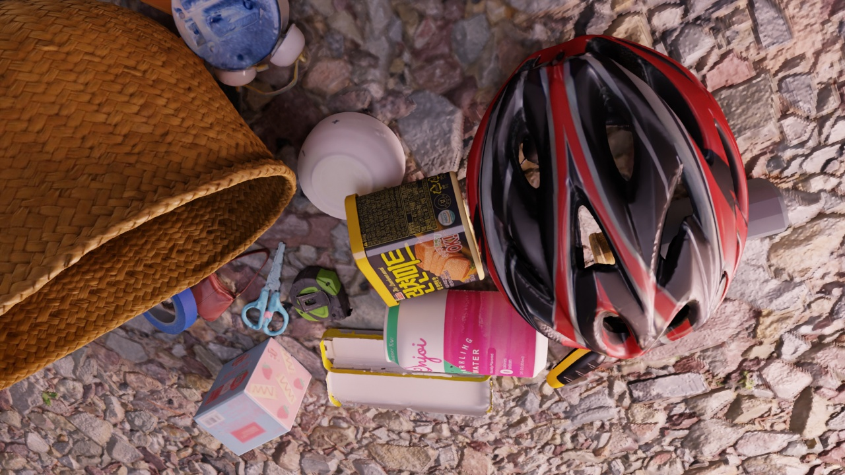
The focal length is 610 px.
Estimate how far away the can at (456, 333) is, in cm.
64.6
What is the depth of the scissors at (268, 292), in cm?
70.2
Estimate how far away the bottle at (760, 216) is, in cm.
55.9
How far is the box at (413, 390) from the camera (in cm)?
73.9
